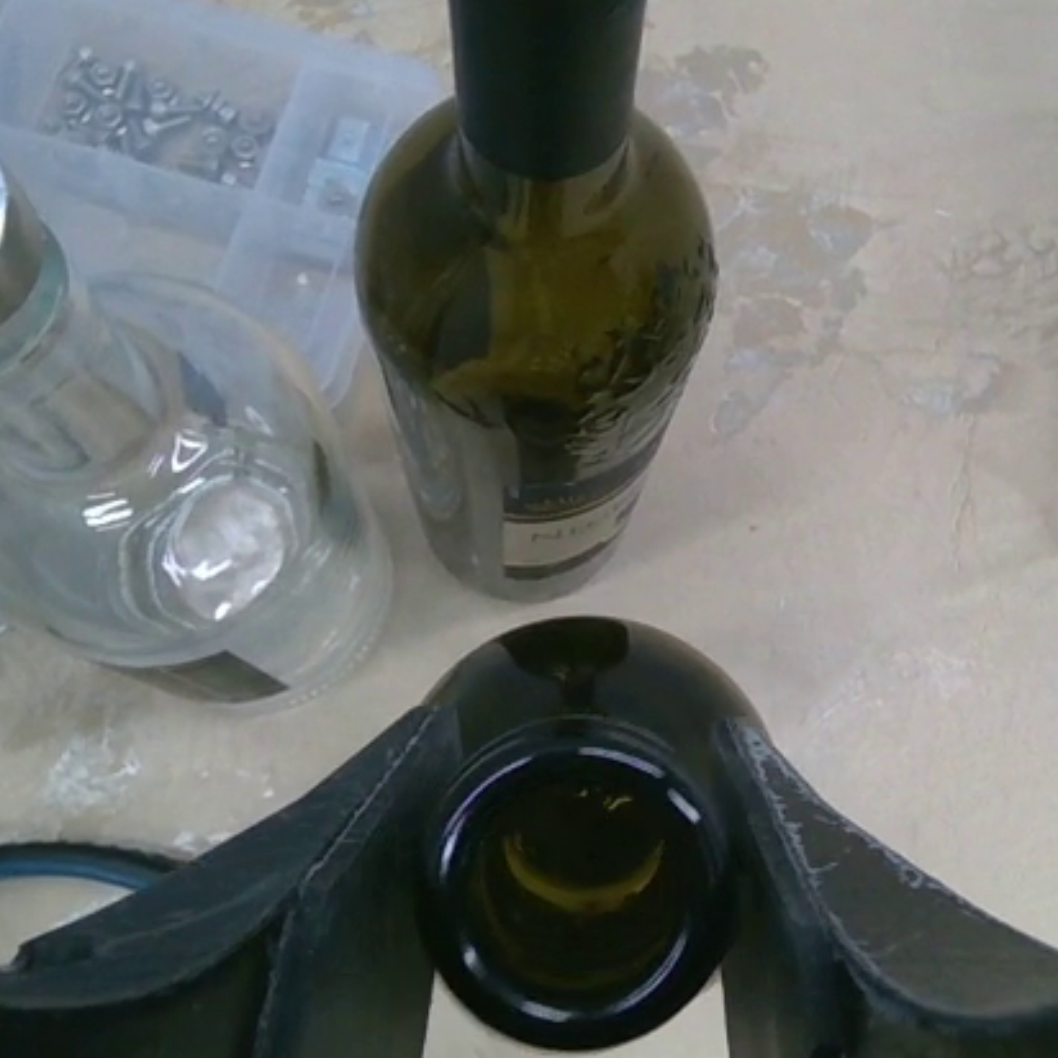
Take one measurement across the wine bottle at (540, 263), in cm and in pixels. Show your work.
Real span ≈ 7.0 cm
Edges: (355, 263), (715, 263)
Span in pixels = 715 - 355 = 360 px
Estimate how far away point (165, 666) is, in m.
0.271
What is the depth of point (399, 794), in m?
0.111
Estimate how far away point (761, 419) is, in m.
0.425
